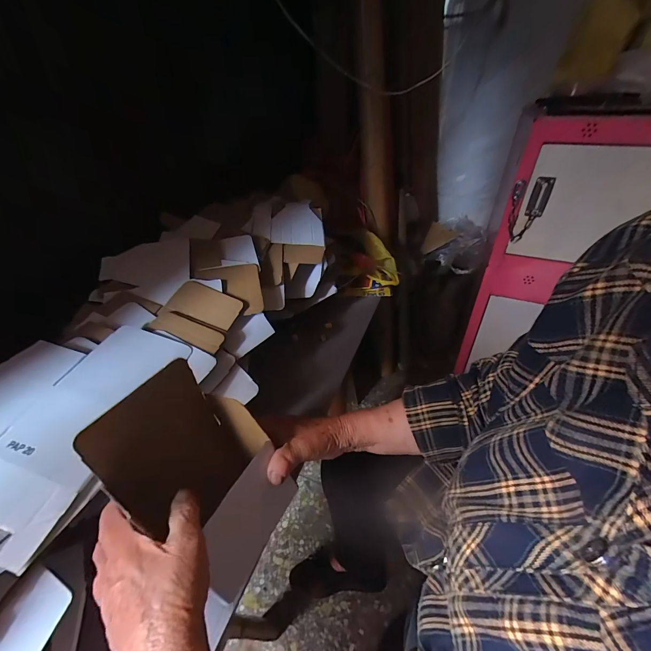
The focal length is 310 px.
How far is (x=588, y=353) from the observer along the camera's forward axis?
7.11 inches

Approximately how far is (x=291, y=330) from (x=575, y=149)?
72.1 cm

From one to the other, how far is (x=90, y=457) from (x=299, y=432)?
7.39 inches

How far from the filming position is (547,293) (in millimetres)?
812

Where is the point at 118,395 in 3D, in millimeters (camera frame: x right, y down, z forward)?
(-246, 83, 366)

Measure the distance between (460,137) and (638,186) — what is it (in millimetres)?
689

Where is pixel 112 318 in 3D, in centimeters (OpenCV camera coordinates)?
(-31.7, -1.1, 45.8)

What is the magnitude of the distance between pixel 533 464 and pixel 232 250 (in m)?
0.527

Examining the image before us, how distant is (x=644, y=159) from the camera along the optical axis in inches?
25.40

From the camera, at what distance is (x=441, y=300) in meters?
1.220

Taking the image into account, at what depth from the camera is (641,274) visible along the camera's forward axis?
162mm

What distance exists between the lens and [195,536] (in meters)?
0.228

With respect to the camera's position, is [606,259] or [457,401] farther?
[457,401]

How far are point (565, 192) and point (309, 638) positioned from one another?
1.158 metres

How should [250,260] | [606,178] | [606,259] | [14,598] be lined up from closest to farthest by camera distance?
[606,259] < [14,598] < [250,260] < [606,178]

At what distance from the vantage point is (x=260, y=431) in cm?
31.1

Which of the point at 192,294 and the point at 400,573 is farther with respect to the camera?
the point at 400,573

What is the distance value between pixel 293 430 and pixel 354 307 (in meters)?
0.428

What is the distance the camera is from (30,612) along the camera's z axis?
0.862 feet

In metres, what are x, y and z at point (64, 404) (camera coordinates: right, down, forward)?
(-0.295, 0.089, 0.348)

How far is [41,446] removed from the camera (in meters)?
0.318

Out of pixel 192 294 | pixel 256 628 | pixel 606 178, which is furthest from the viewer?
pixel 606 178
